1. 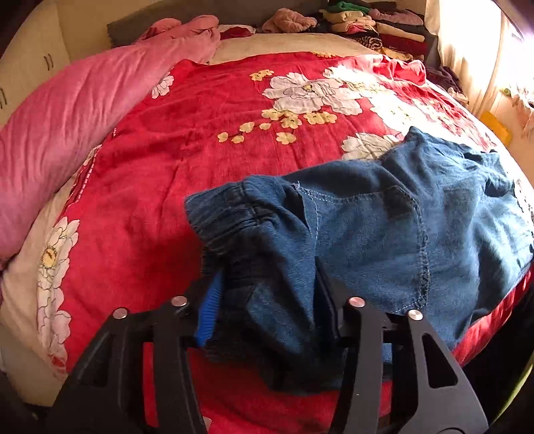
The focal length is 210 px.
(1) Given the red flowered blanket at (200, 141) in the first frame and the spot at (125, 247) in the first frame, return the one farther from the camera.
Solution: red flowered blanket at (200, 141) in the first frame
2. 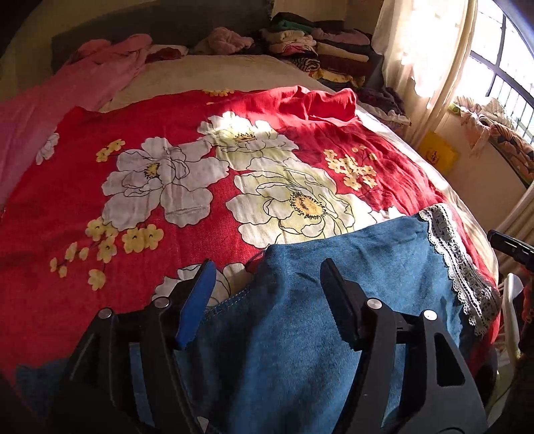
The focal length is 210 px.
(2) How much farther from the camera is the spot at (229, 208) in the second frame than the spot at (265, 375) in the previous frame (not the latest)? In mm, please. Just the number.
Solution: 115
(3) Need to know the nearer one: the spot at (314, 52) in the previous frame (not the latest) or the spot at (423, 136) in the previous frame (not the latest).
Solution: spot at (423, 136) in the previous frame (not the latest)
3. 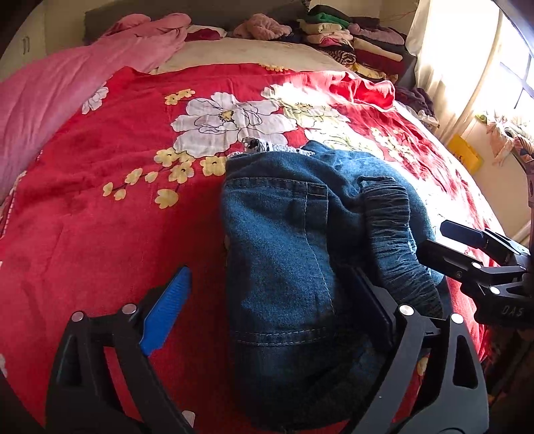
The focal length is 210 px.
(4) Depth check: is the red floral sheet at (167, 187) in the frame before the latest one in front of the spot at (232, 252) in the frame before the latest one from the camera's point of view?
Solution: no
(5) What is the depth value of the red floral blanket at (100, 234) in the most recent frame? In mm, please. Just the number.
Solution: 139
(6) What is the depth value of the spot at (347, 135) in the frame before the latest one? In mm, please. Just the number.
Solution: 363
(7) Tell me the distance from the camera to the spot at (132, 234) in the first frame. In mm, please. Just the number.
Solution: 162
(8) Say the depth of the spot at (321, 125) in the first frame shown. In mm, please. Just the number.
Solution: 231
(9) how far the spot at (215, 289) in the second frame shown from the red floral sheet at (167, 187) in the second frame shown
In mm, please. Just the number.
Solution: 127
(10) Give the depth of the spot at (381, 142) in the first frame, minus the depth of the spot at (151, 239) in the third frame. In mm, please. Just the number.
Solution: 67
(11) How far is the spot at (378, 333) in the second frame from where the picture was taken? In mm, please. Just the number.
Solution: 54
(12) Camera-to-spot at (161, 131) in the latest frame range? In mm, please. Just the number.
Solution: 219
